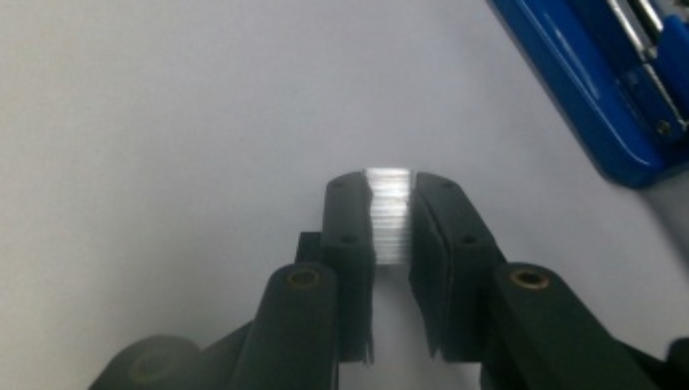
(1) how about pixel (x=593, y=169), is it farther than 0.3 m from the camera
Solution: no
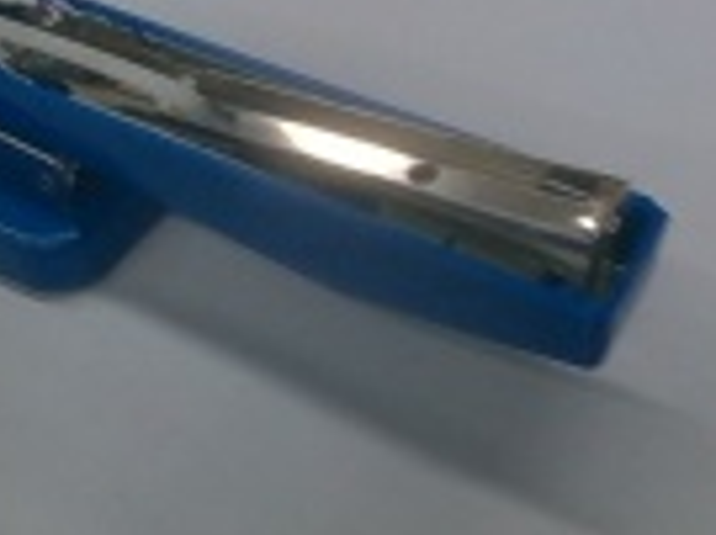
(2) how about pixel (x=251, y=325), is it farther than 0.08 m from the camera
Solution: yes
